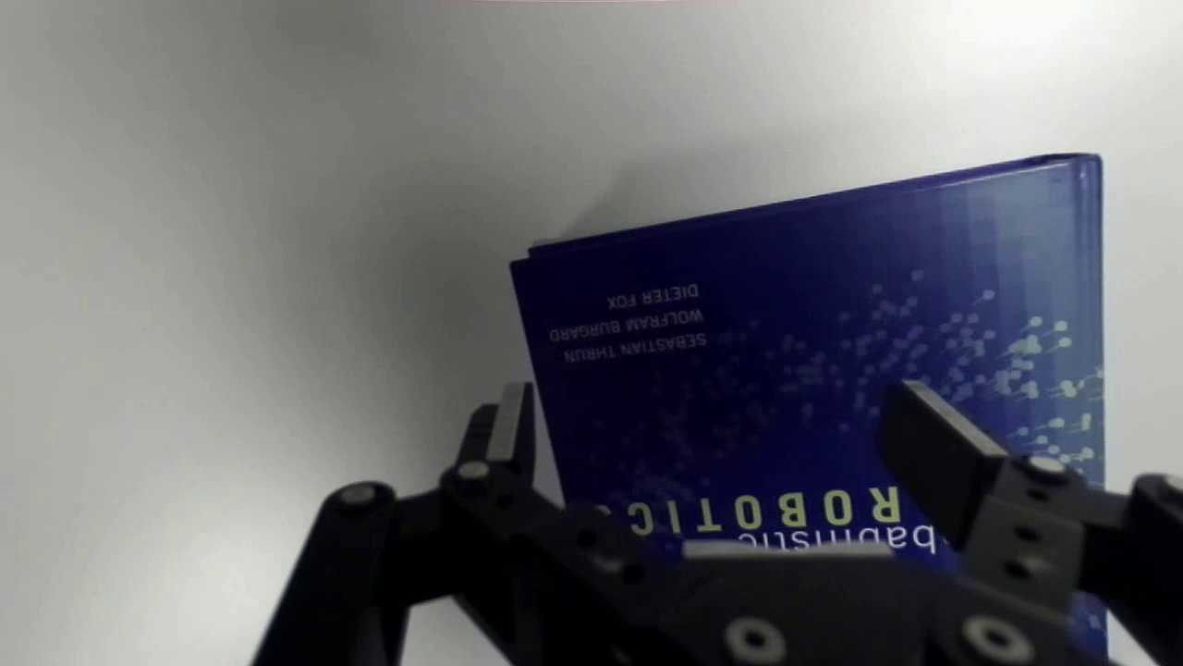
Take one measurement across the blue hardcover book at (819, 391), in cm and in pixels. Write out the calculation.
True size ≈ 20.4 cm
Edge pixels: (551, 439), (1100, 341)
Size in the image = √((1100 − 551)² + (439 − 341)²) = 558 px
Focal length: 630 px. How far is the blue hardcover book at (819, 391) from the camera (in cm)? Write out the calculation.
Distance = focal length × true size ÷ size in the image = 630 × 20.4 ÷ 558 = 23.0 cm
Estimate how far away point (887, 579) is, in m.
0.085
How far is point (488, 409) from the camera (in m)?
0.145
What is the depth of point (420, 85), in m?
0.283
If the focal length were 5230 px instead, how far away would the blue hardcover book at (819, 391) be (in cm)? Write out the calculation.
Distance = focal length × true size ÷ size in the image = 5230 × 20.4 ÷ 558 = 191.2 cm
